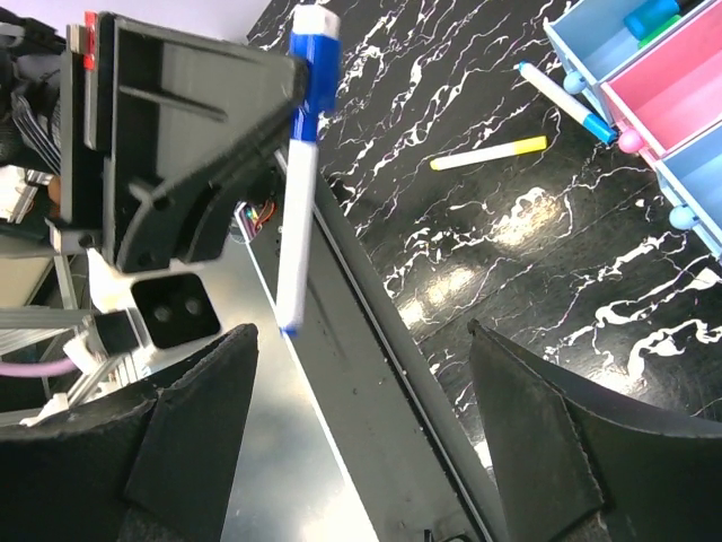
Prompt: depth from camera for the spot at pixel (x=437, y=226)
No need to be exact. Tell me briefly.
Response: About 49 cm from the camera.

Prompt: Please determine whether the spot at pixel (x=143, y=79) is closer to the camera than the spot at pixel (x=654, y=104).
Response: yep

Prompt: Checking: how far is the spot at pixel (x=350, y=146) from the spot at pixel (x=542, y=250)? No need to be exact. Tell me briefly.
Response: Looks like 28 cm.

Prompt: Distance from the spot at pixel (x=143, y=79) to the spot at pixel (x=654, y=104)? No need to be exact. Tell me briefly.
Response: ~40 cm

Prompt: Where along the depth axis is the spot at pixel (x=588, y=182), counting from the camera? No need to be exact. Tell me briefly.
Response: Approximately 41 cm.

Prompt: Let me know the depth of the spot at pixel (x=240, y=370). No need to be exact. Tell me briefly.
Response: About 13 cm.

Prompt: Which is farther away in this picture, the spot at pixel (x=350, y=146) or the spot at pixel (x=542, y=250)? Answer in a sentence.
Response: The spot at pixel (x=350, y=146), it's more distant.

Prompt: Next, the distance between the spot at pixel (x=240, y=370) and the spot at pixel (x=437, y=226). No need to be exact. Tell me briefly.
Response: Looks like 39 cm.

